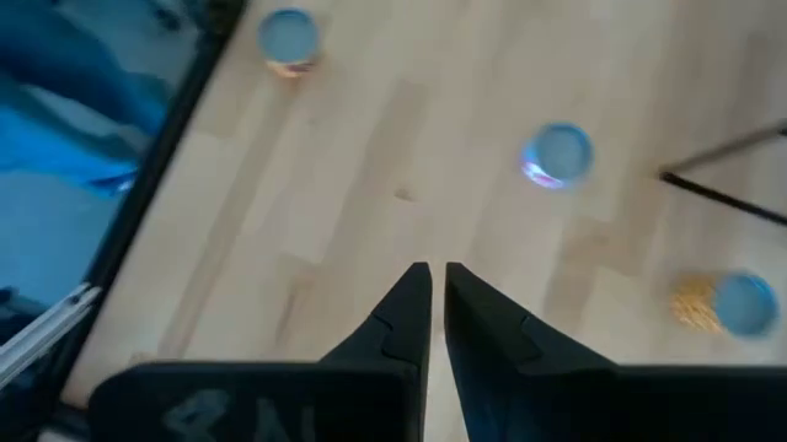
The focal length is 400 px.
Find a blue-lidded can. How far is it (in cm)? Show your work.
Pixel: (556, 157)
Endpoints: (534, 181), (583, 132)
Size in the image = sqrt((583 - 534)**2 + (181 - 132)**2) = 69 px
Real size ~ 7.3 cm
Distance from the camera = focal length * real size / size in the image = 400 * 7.3 / 69 = 42.3 cm
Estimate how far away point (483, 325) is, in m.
0.073
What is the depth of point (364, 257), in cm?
41.8
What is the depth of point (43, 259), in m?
1.172
